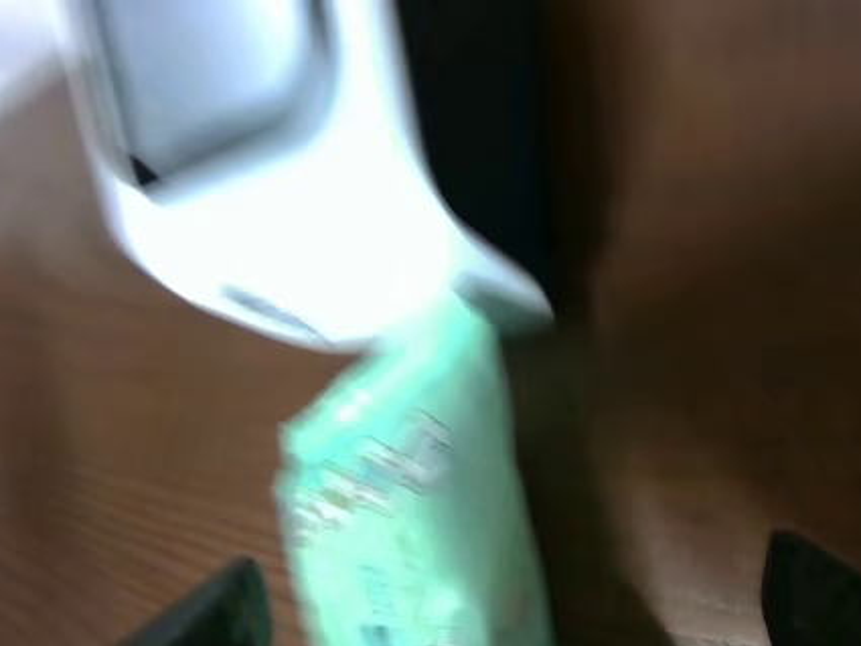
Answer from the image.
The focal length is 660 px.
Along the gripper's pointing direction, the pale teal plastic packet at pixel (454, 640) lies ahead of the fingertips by 9mm.
